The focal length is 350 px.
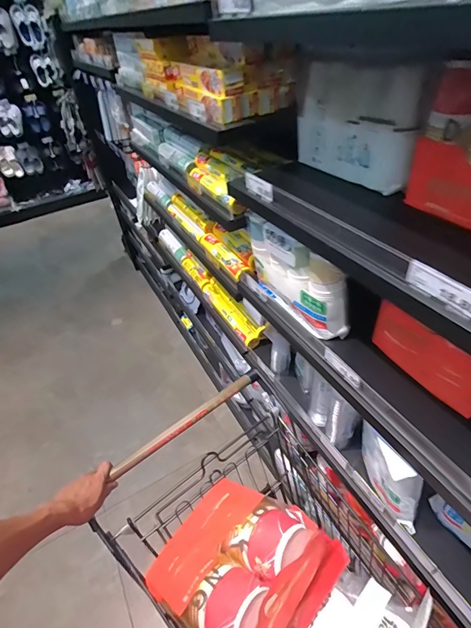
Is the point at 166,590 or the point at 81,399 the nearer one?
the point at 166,590

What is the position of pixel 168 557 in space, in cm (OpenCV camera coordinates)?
(-12.1, 44.0, 62.5)

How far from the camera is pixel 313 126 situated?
0.718m

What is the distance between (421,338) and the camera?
62.9 centimetres

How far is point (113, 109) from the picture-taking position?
154.1 centimetres

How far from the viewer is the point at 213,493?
2.293ft

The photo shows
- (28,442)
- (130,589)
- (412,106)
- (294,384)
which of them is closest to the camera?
(412,106)

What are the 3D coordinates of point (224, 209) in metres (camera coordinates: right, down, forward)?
(-0.027, -0.260, 0.862)

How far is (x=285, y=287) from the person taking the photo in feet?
2.590

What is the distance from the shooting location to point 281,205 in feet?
2.120

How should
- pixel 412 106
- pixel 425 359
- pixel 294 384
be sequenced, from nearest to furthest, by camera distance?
pixel 412 106, pixel 425 359, pixel 294 384

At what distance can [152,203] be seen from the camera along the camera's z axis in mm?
1559

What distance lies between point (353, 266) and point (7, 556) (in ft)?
2.288

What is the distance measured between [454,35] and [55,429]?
76.34 inches

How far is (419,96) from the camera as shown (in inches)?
21.08

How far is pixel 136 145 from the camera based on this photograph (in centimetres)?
145.1

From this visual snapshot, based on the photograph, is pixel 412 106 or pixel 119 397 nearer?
pixel 412 106

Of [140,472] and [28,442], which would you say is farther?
[28,442]

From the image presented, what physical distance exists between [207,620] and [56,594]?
1077 millimetres

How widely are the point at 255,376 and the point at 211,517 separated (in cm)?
30.7

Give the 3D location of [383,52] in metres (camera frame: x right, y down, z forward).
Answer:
(0.232, -0.410, 0.543)

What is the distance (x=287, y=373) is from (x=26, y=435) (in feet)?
4.559

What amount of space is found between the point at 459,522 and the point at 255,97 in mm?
963
